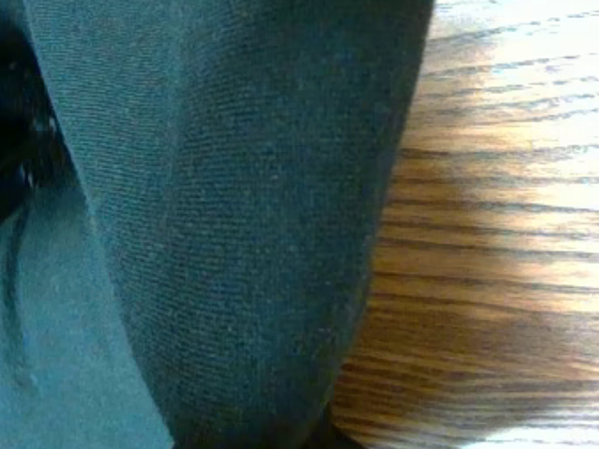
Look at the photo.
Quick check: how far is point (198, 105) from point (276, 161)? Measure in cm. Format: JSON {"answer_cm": 1.5}
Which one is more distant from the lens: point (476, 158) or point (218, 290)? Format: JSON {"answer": "point (476, 158)"}
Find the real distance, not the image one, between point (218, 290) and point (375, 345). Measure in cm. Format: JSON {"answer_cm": 10.7}
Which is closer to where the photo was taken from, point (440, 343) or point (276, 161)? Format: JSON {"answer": "point (276, 161)"}
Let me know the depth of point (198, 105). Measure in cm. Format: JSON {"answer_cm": 8.6}
